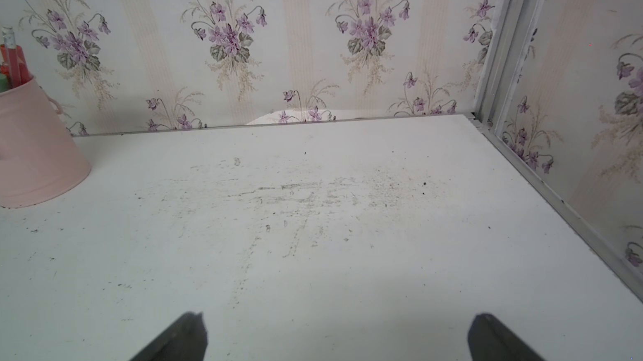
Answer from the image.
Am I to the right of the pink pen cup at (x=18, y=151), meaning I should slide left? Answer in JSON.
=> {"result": true}
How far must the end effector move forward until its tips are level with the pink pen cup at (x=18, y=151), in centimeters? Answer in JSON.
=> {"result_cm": 20.8}
